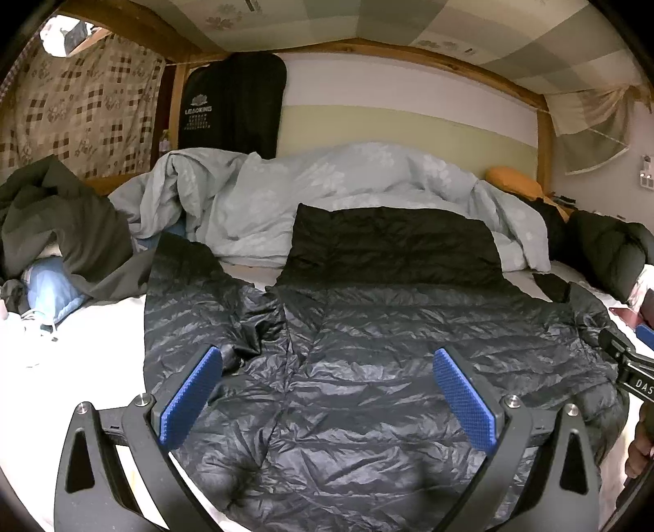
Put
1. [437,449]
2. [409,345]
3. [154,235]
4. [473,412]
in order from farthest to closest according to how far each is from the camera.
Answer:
[154,235] > [409,345] > [437,449] > [473,412]

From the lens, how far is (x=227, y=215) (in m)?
0.63

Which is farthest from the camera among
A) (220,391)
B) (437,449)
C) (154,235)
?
(154,235)

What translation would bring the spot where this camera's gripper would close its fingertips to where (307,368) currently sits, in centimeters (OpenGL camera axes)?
(-1.8, -6.5, -11.8)

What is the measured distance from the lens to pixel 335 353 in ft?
0.89

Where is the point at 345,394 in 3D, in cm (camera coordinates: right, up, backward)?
(1.9, -11.2, -21.0)

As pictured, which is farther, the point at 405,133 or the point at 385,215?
the point at 405,133

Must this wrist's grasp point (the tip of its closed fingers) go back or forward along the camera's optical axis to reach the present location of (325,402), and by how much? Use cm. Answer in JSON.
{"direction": "forward", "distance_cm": 6.8}

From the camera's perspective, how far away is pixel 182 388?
0.240 ft

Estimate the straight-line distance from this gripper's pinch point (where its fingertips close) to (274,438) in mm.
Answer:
98

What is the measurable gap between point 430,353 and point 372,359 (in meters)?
0.08

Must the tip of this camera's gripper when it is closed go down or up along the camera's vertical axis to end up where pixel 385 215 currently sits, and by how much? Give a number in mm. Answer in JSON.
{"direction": "up", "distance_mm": 167}

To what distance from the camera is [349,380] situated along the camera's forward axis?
0.23 metres

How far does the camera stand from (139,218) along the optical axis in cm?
49.4

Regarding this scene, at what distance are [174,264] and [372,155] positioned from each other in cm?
59.6

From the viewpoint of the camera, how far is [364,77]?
88.6 cm

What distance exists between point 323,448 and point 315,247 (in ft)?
1.42

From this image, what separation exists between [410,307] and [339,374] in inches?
7.70

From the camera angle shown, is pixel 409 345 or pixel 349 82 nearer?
pixel 409 345

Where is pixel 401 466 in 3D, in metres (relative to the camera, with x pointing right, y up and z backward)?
(0.053, -0.133, -0.128)

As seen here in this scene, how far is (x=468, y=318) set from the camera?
13.89 inches

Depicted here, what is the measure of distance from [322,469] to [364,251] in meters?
0.46

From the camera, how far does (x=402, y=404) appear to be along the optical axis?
0.19 metres

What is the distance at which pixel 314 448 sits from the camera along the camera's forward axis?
14.6 centimetres

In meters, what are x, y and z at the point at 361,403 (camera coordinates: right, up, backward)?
(0.032, -0.114, -0.196)

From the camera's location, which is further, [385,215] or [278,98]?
[278,98]

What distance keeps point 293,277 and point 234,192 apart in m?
0.38
